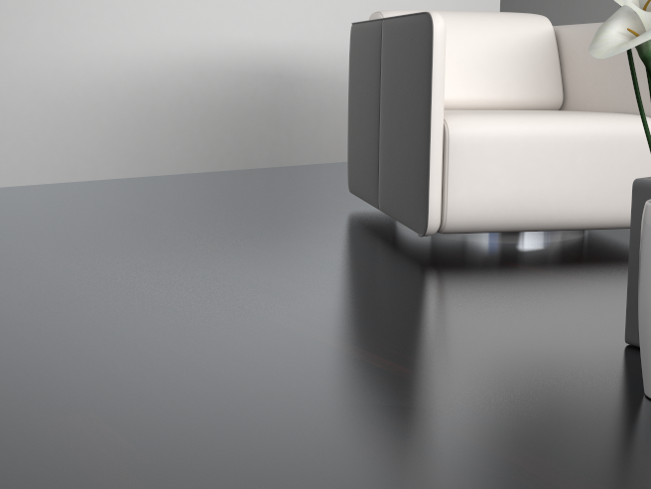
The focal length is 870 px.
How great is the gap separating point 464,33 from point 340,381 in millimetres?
1786

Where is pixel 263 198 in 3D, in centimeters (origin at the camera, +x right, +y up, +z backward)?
(-24, 18, -333)

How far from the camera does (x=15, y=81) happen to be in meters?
3.45

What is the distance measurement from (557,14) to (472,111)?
429 cm

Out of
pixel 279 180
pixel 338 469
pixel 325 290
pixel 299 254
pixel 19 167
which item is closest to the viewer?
pixel 338 469

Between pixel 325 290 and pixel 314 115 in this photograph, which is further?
pixel 314 115

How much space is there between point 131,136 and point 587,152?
211 cm

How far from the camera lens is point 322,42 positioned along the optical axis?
14.2 feet

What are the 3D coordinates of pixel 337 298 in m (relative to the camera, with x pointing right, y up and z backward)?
(0.03, -0.12, -1.97)

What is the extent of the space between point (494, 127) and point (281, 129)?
2044 mm

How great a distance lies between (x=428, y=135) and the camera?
2.32 m

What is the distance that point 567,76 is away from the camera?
2977mm

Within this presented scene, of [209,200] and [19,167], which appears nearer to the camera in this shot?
[209,200]

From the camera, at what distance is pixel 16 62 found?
344cm

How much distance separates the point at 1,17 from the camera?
3.37 m

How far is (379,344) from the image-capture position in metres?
1.66

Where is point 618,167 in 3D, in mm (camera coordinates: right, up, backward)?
(823, 217, -2452)

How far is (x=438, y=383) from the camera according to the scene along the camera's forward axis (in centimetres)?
147

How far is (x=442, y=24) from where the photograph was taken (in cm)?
226

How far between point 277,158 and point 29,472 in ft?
10.6

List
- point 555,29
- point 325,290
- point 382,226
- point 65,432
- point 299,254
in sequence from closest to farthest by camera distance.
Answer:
point 65,432 < point 325,290 < point 299,254 < point 382,226 < point 555,29

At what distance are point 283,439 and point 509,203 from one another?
1334 millimetres

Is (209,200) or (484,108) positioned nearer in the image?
(484,108)
